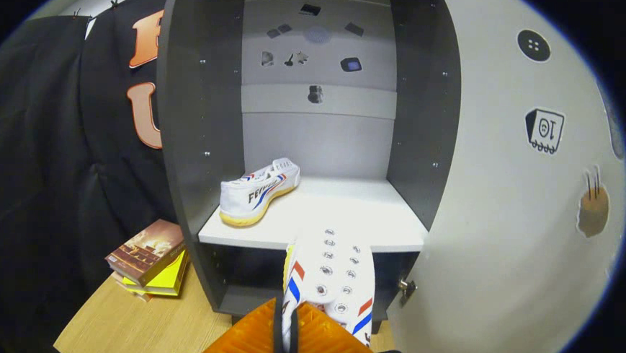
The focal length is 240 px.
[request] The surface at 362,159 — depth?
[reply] ~54 cm
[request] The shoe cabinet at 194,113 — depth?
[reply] ~27 cm
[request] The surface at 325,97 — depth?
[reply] ~49 cm
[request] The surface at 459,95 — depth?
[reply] ~23 cm
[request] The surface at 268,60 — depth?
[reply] ~46 cm
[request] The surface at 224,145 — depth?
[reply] ~39 cm
